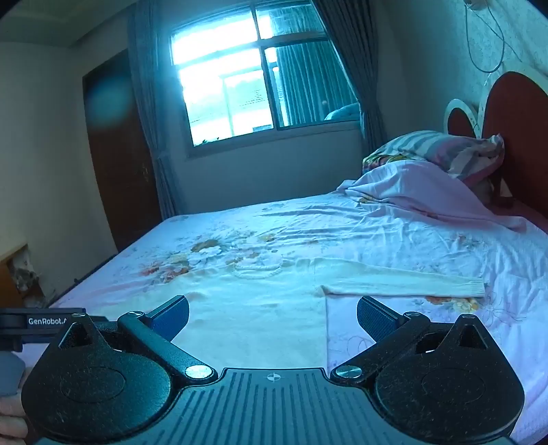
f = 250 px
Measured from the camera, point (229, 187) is 227 cm away.
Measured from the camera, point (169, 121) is 215 cm away.
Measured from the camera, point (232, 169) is 223 cm away.
